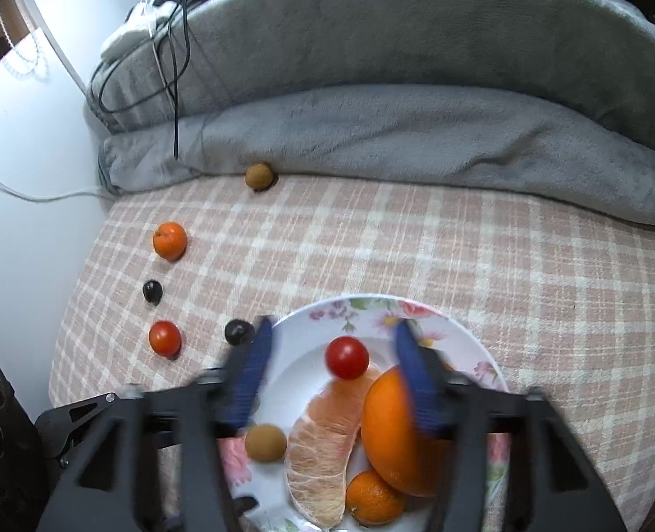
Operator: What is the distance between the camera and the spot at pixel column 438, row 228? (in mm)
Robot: 213 mm
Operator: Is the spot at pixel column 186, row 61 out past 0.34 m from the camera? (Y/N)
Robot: N
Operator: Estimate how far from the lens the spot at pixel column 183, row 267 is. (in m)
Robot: 0.266 m
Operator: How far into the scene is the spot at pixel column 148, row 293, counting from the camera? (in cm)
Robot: 24.5 cm
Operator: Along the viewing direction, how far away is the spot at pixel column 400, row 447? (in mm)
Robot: 98 mm
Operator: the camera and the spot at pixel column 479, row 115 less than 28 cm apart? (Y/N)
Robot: Y
